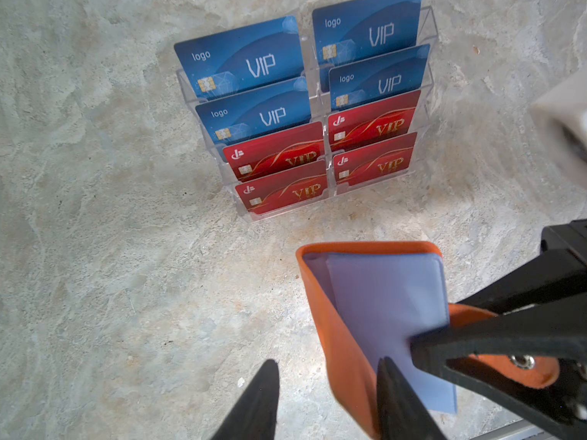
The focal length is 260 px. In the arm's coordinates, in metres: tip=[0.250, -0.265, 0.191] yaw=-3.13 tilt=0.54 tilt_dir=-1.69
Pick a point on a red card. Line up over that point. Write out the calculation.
Red card: at (264, 156)
Where the gripper would land: (322, 366)
Offset right in the picture ~ -0.043 m
Offset up in the picture ~ 0.117 m
Picture right, in the arm's axes = (cos(yaw), sin(yaw)) = (cos(-3.13), sin(-3.13)) = (-1.000, -0.012)
Picture up, in the arm's axes = (-sin(yaw), cos(yaw)) = (0.012, -1.000)
Move = offset right * picture right + offset up * picture up = -0.043 * (-1.000, -0.012) + 0.117 * (0.012, -1.000) = (0.044, -0.116) m
Goal = tip + move = (0.250, -0.265) + (0.044, -0.116) = (0.294, -0.381) m
Length of the move = sqrt(0.044**2 + (-0.116)**2) = 0.124 m
Already lined up (within 0.02 m)? 0.124 >= 0.02, so no
